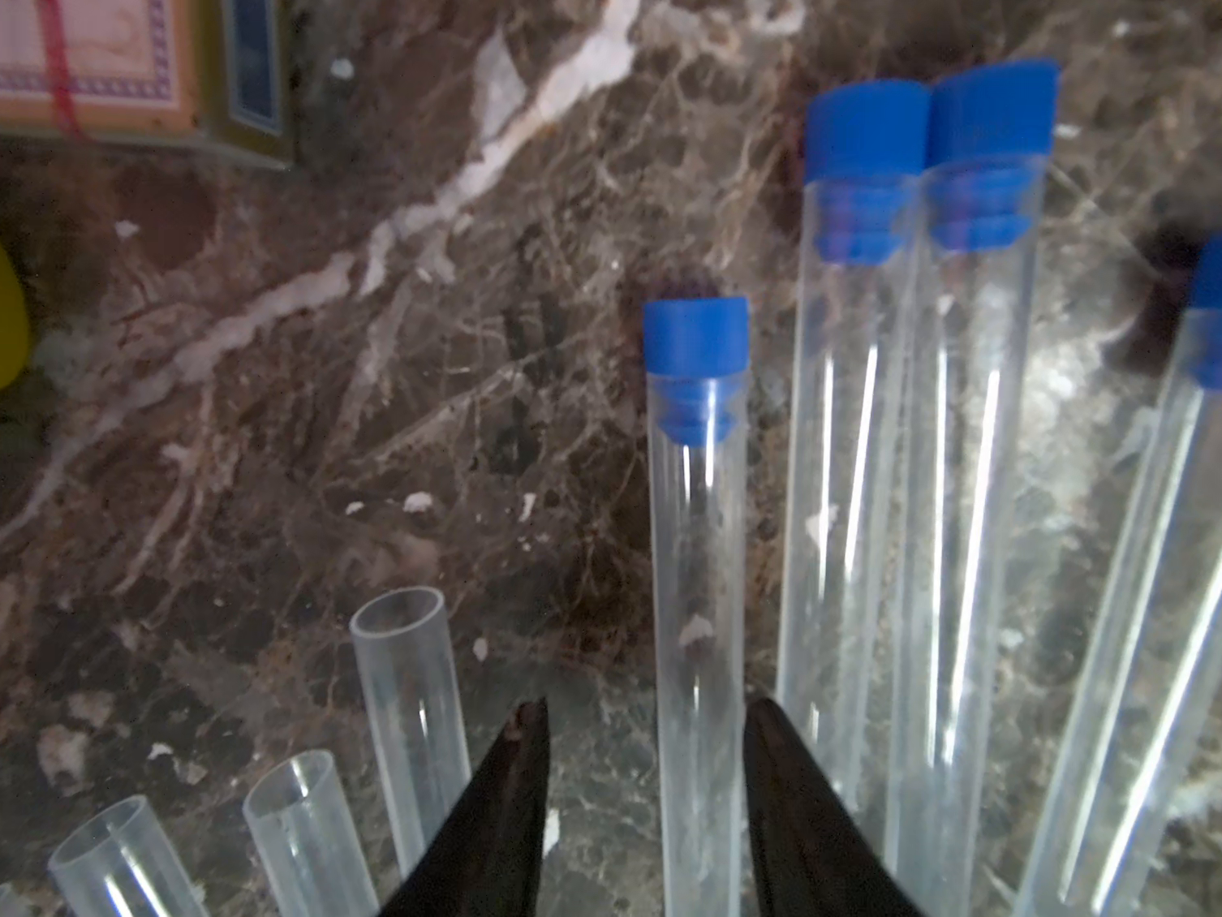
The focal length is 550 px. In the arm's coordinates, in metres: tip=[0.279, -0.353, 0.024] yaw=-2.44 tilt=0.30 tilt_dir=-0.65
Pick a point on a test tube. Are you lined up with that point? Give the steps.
Test tube: at (698, 550)
Spot straight below the gripper: (642, 692)
Error right in the picture ≈ 0.010 m
Error up in the picture ≈ 0.027 m
Picture right, in the arm's axes = (cos(yaw), sin(yaw)) = (cos(-2.44), sin(-2.44)) = (-0.764, -0.645)
Picture up, in the arm's axes = (-sin(yaw), cos(yaw)) = (0.645, -0.764)
Move = error right · picture right + error up · picture up = 0.010 · (-0.764, -0.645) + 0.027 · (0.645, -0.764) = (0.010, -0.027) m
Target = tip + move = (0.279, -0.353) + (0.010, -0.027) = (0.289, -0.380) m
Length of the move = √(0.010² + (-0.027)²) = 0.029 m
Lined up (within 0.02 m)? 0.029 ≥ 0.02, so no
